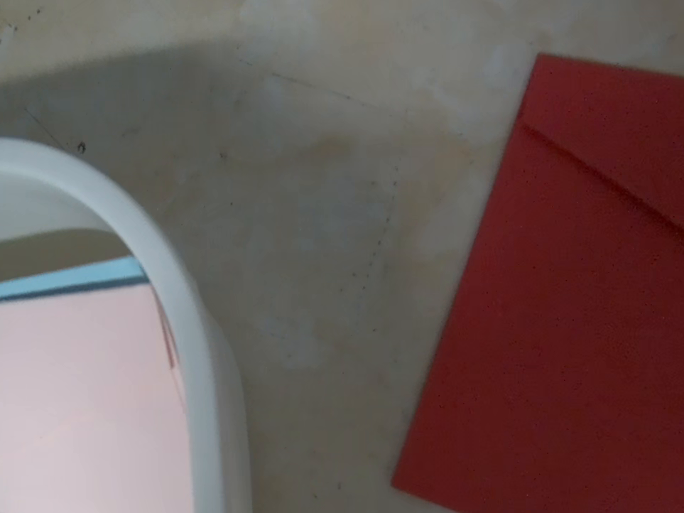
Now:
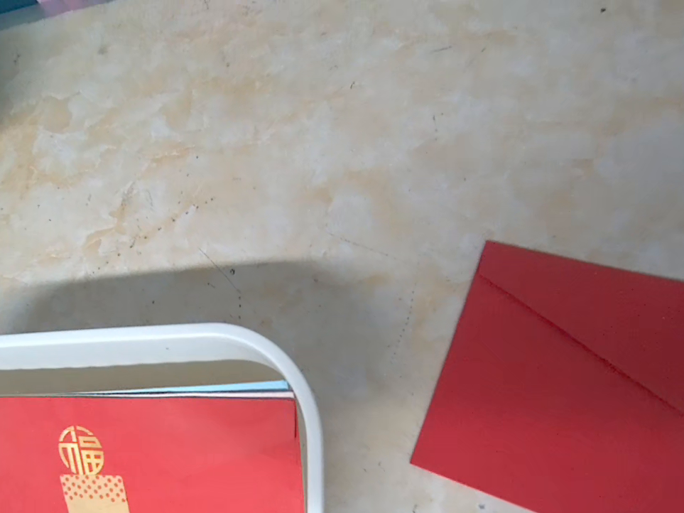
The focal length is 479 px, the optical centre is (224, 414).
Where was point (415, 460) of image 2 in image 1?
[400, 479]
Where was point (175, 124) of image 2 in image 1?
out of view
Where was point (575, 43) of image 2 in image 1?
out of view
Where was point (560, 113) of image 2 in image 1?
out of view
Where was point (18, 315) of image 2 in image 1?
out of view
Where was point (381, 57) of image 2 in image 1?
out of view
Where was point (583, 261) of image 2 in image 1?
out of view
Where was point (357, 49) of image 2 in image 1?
out of view
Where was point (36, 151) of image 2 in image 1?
out of view
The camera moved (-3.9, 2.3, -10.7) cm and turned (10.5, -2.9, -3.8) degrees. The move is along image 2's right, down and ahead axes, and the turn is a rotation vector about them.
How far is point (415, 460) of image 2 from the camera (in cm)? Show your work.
Same point in image 1: (400, 479)
Lens distortion: small
With the camera's turn undone = (400, 479) rotated by (-10.5, 2.9, 3.8) degrees = (429, 588)
Parallax in y = 588 - 460 = 128 px
Pixels from centre = 588 - 414 = 174 px
Depth = (focal length * move down - pixels from centre * move ahead) / parallax = (479 * 2.3 - 174 * (-10.7)) / 128 = (1101.7 - (-1861.8)) / 128 = 2963.5 / 128 = 23.2 cm
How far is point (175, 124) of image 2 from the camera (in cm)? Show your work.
Same point in image 1: out of view, so can't triangulate
Depth ≈ 31.0 cm
